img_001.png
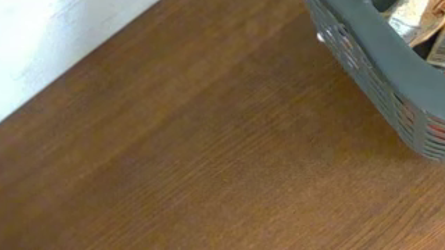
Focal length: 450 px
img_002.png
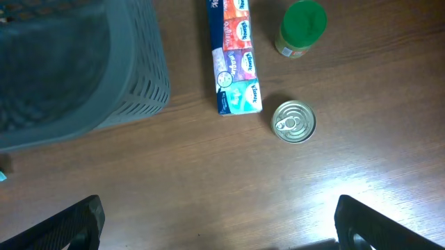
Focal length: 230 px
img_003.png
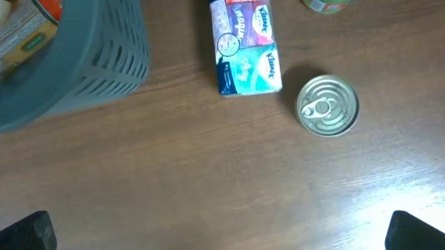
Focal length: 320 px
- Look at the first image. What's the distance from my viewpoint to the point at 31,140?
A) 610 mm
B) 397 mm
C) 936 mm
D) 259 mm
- A) 610 mm
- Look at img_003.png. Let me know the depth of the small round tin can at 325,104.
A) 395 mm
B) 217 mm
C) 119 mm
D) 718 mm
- A) 395 mm
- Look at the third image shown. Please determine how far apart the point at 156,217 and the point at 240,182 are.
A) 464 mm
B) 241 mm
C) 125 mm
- C) 125 mm
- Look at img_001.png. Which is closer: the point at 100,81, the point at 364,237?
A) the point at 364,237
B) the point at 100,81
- A) the point at 364,237
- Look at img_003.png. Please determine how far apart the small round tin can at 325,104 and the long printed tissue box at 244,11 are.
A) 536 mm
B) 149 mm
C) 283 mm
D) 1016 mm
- B) 149 mm
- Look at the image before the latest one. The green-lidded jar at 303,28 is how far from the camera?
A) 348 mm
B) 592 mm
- A) 348 mm
